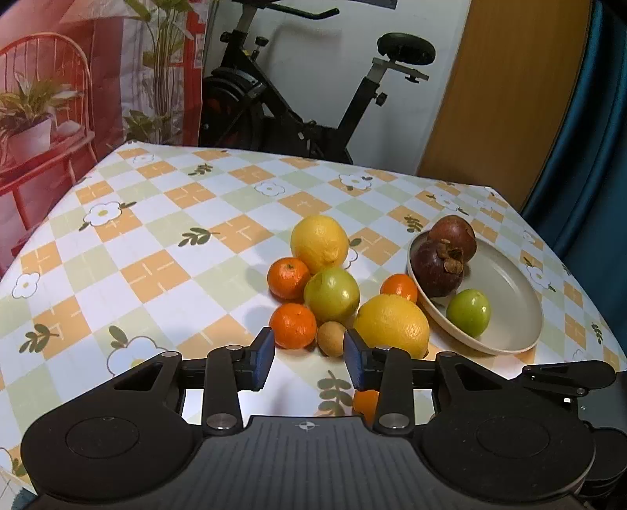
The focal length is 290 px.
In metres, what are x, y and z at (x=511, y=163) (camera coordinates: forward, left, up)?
(0.572, -0.513, 0.254)

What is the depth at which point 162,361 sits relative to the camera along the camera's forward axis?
0.297 feet

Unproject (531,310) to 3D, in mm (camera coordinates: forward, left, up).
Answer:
(282, -278, -56)

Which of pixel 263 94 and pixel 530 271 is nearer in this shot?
pixel 530 271

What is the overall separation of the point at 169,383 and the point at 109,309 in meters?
0.190

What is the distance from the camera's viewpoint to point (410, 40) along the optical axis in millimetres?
644

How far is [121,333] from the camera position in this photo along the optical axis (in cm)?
20.1

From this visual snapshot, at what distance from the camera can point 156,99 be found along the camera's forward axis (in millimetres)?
786

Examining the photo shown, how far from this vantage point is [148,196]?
1.135 ft

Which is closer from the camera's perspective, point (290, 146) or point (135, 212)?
point (135, 212)

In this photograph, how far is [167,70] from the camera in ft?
2.484

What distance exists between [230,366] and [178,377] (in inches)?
0.74

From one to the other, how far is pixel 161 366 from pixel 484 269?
0.385 metres

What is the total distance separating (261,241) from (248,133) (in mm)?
978

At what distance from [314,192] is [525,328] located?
13.37 inches

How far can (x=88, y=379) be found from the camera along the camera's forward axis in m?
0.164

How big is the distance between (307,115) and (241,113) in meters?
0.360

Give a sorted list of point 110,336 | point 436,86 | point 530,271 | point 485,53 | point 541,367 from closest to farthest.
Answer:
point 541,367 < point 110,336 < point 530,271 < point 485,53 < point 436,86

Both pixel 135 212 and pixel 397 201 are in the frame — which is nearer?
pixel 135 212

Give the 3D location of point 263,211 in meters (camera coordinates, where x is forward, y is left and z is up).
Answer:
(0.360, 0.054, 0.066)

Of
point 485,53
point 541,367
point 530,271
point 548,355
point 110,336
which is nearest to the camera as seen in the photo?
point 541,367

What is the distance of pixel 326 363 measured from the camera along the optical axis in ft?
0.724

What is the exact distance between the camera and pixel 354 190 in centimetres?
45.0
